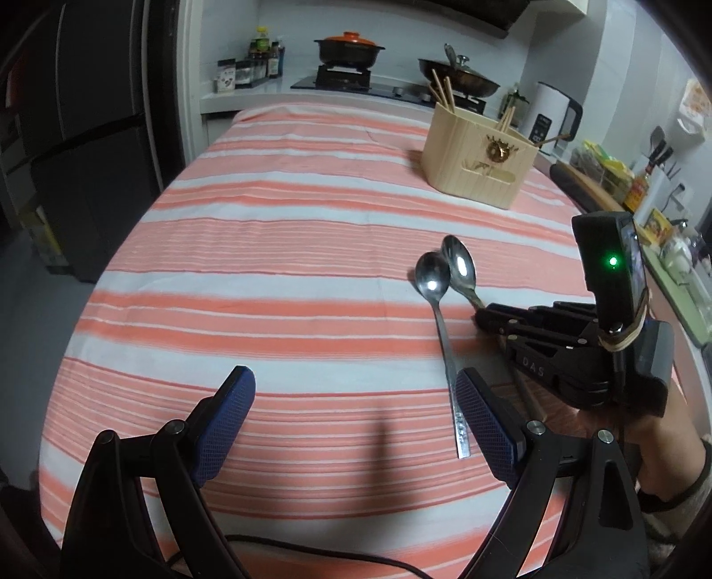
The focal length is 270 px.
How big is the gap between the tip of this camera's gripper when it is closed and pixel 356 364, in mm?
59

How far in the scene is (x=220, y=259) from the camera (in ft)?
0.767

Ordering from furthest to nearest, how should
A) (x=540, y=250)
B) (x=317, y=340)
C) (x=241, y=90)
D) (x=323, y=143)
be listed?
(x=241, y=90) → (x=323, y=143) → (x=540, y=250) → (x=317, y=340)

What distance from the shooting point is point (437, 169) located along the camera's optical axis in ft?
1.215

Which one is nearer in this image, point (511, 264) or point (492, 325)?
point (492, 325)

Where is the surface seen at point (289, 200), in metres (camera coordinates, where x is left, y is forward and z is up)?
(0.076, 0.307, 0.111)

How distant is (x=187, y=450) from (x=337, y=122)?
66.8cm

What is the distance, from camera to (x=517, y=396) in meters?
0.184

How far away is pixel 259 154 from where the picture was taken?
390 mm

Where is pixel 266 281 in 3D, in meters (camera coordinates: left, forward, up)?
(0.073, 0.225, 0.011)

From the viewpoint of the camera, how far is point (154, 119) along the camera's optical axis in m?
0.488

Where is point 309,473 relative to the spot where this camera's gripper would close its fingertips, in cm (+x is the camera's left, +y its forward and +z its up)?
(2.5, 0.5, -7.0)

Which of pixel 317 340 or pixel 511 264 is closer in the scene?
pixel 317 340

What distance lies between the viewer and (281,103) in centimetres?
54.7

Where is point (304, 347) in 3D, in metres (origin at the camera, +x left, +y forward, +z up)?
(0.035, 0.191, -0.038)

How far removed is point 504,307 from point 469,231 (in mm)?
143

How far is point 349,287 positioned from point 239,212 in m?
0.160

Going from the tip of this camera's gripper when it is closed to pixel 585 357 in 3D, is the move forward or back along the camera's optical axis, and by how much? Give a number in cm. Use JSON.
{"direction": "back", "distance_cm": 2.4}

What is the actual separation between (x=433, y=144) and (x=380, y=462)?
423mm

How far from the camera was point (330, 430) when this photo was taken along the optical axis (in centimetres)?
15.6

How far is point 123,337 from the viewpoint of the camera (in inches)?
6.46

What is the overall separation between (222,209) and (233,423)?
26.6cm

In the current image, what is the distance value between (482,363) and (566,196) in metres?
0.662

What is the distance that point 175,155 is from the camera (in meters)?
0.591

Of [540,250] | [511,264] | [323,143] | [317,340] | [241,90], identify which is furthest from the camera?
[241,90]

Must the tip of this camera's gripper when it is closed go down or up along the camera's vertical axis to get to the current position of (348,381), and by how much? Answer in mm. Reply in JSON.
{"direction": "down", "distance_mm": 24}

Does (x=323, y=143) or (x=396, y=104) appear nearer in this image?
(x=323, y=143)
